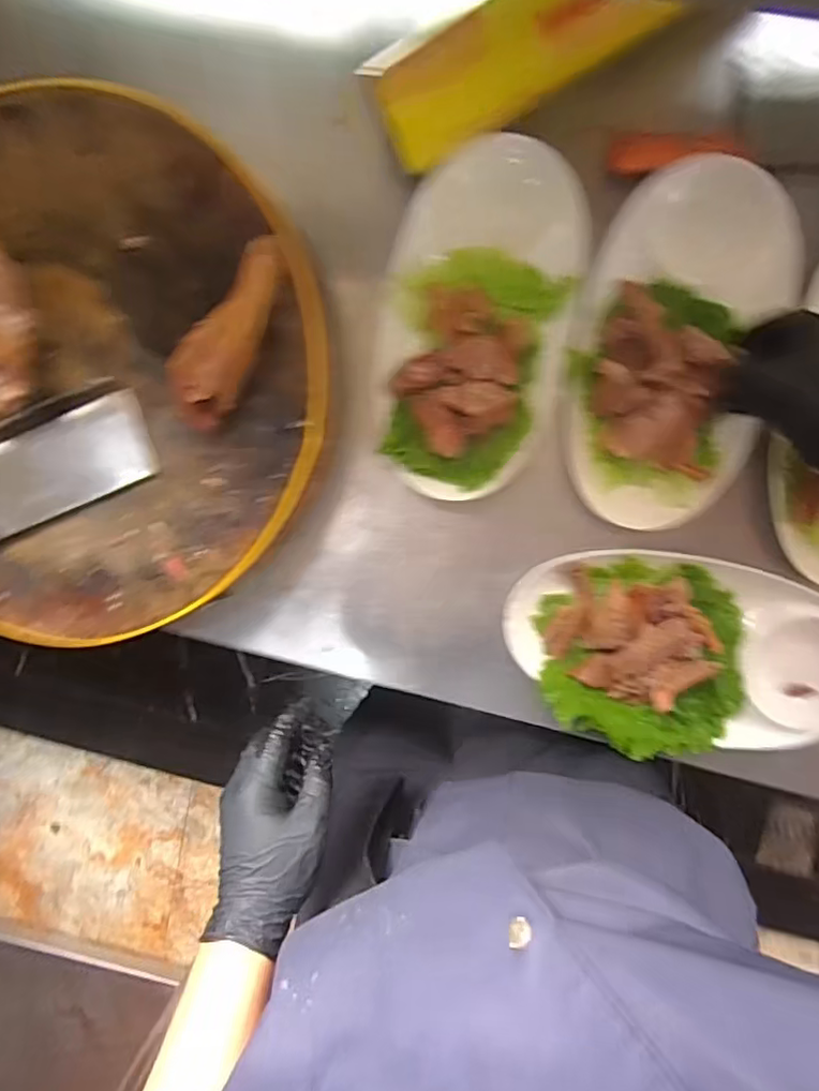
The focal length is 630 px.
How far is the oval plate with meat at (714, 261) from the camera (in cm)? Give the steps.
Opposite edges: (731, 156), (619, 528)
Real span ≈ 32.8 cm
Span in the image = √((731 - 619)² + (528 - 156)²) = 388 px
Depth = focal length · real span / span in the image = 630 · 32.8 / 388 = 53.3 cm
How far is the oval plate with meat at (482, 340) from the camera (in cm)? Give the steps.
Opposite edges: (520, 134), (426, 497)
Real span ≈ 33.2 cm
Span in the image = √((520 - 426)² + (497 - 134)²) = 375 px
Depth = focal length · real span / span in the image = 630 · 33.2 / 375 = 55.8 cm
